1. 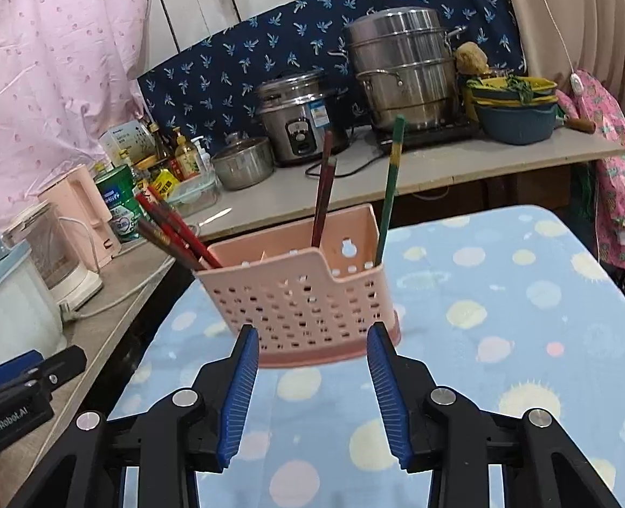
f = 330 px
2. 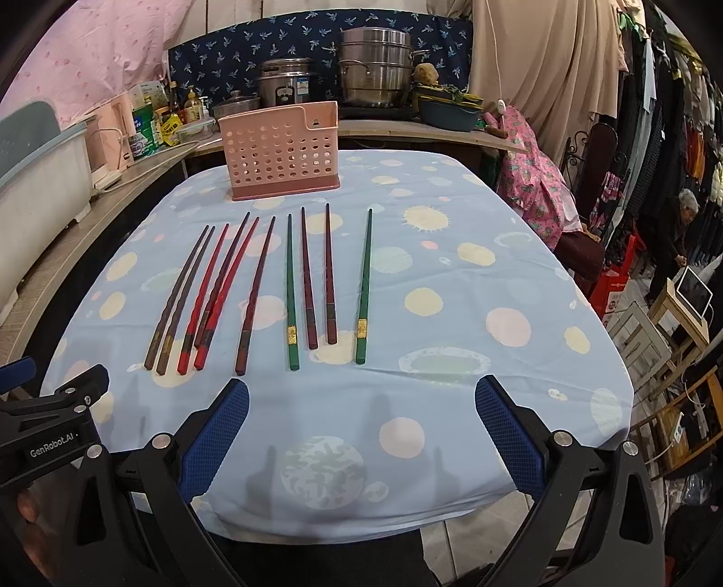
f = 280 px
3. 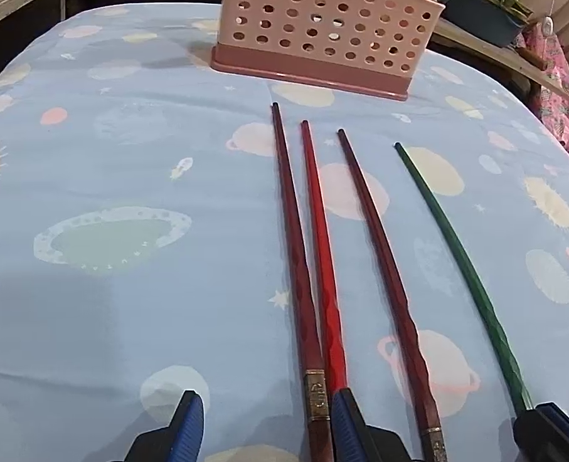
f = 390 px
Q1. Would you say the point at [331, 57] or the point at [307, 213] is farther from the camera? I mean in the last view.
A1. the point at [331, 57]

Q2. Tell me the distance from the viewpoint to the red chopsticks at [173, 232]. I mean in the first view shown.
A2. ~30.3 cm

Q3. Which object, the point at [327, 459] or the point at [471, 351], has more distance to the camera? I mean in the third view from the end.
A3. the point at [471, 351]

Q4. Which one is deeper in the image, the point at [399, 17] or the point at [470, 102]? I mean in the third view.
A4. the point at [470, 102]

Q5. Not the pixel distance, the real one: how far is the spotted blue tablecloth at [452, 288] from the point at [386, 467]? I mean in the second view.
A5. ~17.9 cm

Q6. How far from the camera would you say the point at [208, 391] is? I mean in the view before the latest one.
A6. ~18.7 cm

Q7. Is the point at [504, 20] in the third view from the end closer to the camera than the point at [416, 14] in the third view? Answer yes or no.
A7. no

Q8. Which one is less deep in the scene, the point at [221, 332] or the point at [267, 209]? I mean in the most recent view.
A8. the point at [221, 332]

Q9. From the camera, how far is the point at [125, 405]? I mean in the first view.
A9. ~38.3 cm

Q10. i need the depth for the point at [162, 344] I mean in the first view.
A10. ~48.1 cm

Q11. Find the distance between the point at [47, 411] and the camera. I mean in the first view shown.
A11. ~12.4 cm

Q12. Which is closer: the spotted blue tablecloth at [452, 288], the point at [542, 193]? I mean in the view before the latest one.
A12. the spotted blue tablecloth at [452, 288]

